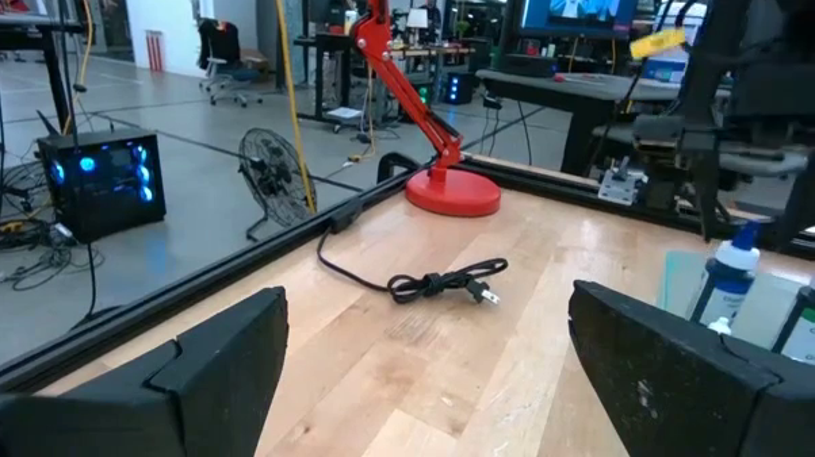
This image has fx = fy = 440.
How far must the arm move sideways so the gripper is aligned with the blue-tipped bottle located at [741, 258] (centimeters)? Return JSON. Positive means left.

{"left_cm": -26.3}

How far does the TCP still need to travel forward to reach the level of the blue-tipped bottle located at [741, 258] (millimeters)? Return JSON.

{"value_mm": 207}

